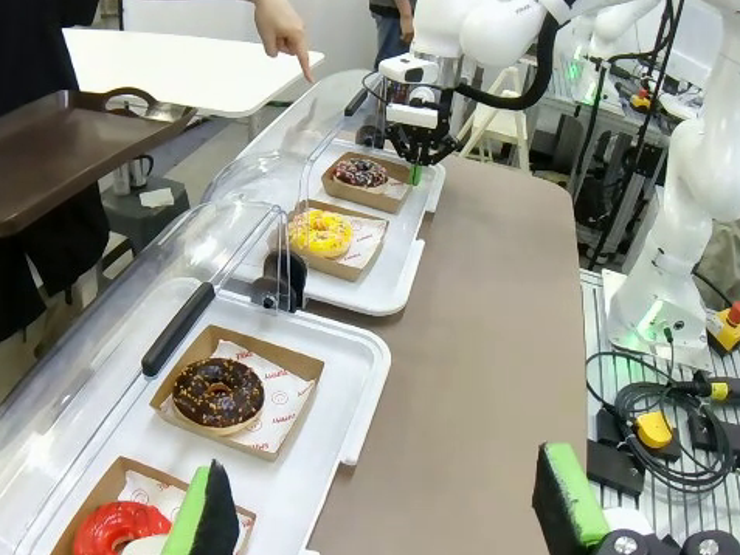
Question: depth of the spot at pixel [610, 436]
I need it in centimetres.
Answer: Looks like 77.8 centimetres.

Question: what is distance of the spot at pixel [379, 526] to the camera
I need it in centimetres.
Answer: Estimated at 48.9 centimetres.

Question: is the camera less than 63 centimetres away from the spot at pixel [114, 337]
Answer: Yes

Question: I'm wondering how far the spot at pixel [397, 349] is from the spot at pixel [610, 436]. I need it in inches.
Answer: Roughly 15.0 inches in a straight line.

